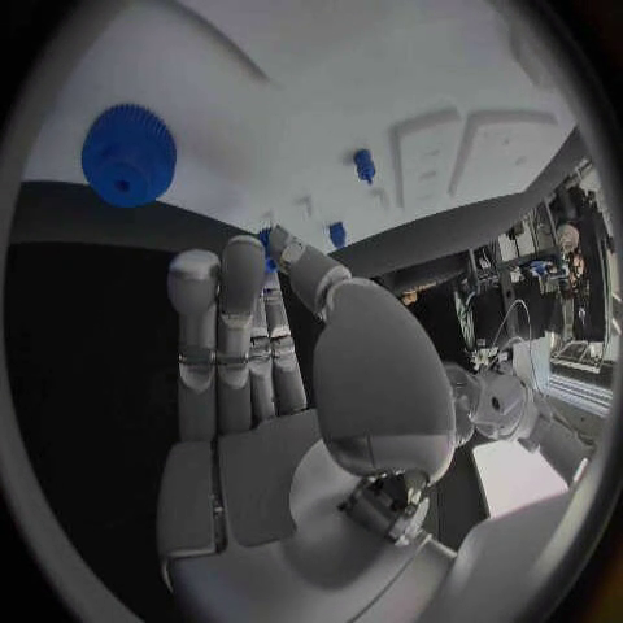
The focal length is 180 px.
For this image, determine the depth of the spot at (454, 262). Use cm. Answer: 85.7 cm
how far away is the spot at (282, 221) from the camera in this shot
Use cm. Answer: 17.9 cm
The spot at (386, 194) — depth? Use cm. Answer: 15.1 cm
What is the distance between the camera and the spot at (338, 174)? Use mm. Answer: 127 mm
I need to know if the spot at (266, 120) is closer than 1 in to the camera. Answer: no
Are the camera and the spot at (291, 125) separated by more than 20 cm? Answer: no
